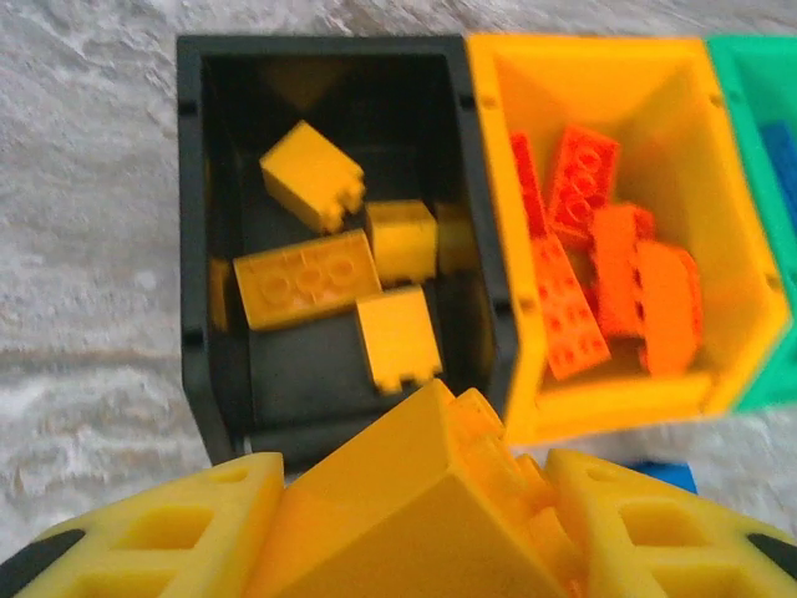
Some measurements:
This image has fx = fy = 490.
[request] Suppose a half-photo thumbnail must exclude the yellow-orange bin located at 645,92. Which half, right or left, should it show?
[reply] left
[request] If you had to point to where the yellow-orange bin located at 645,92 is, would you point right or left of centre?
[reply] right
